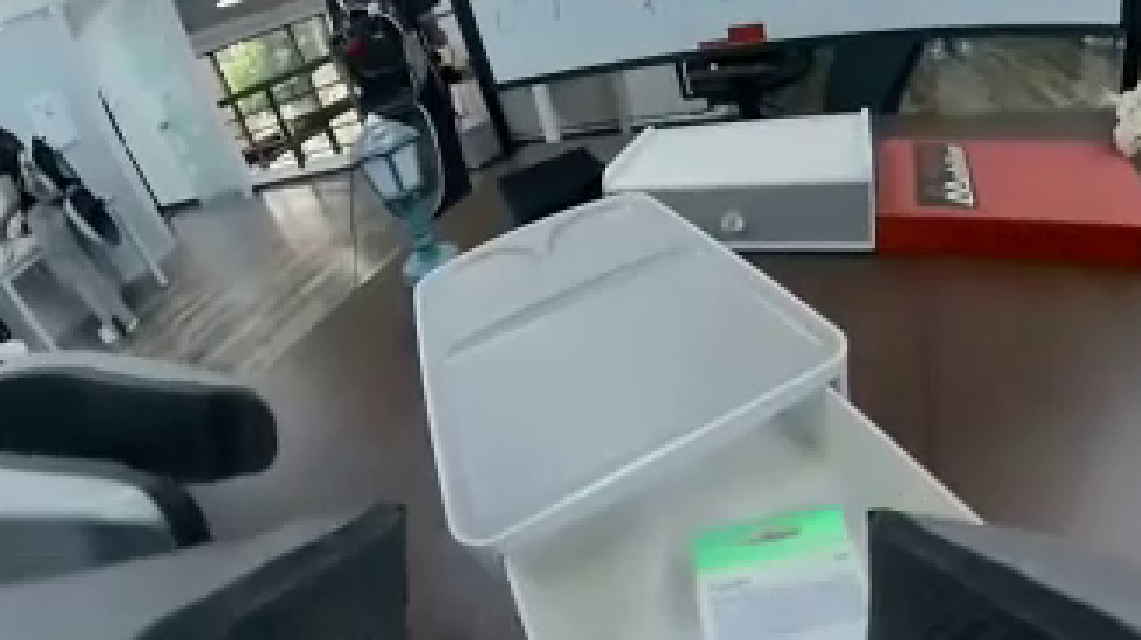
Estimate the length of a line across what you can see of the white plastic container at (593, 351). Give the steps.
True size ≈ 20.3 cm
Edges: (433, 431), (755, 270)
Size in pixels = sqrt((755 - 433)^2 + (431 - 270)^2) = 360 px
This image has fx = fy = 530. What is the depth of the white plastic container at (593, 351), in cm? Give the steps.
Depth = focal length * true size / size in pixels = 530 * 20.3 / 360 = 29.9 cm
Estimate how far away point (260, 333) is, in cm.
226.3
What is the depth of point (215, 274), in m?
3.129
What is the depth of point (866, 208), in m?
0.413
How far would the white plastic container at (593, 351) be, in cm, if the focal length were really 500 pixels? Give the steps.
Depth = focal length * true size / size in pixels = 500 * 20.3 / 360 = 28.2 cm
